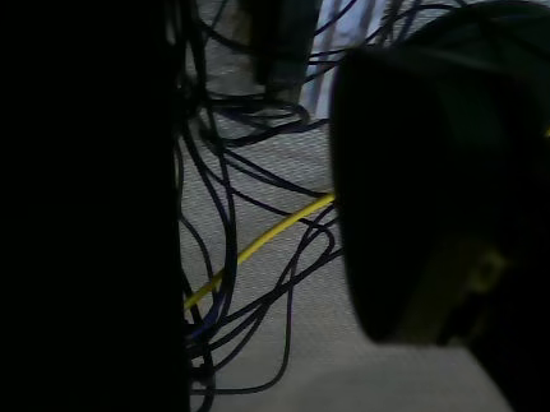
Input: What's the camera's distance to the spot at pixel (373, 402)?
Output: 1.171 m
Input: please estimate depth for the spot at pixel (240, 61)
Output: 0.783 m
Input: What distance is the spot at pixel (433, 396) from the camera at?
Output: 1.176 m
